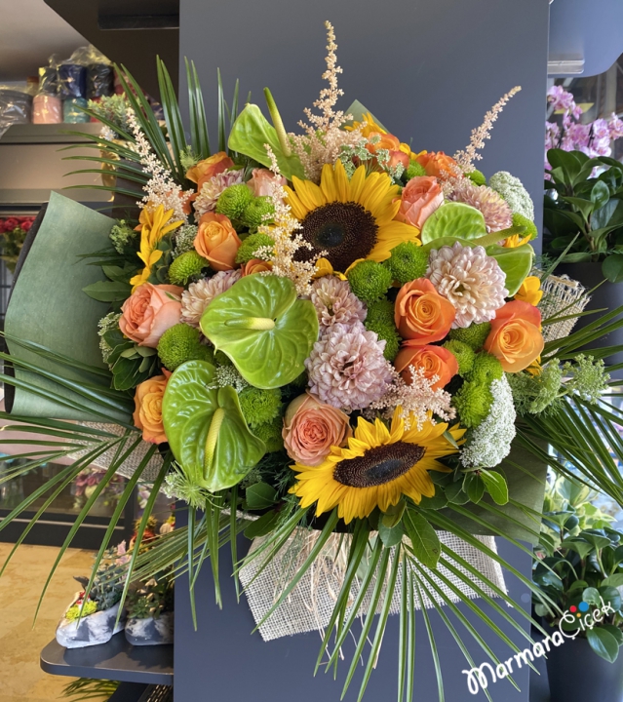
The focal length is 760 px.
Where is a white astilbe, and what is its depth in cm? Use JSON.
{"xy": [325, 123], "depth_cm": 60.5}
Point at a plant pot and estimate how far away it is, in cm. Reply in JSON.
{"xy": [90, 629], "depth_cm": 94.2}
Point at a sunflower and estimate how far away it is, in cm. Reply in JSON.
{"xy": [375, 468], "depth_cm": 57.9}
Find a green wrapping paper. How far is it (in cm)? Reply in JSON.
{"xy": [58, 309], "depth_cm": 65.7}
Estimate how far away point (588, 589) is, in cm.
99.2
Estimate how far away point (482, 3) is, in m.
0.80
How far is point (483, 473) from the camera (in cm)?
57.0
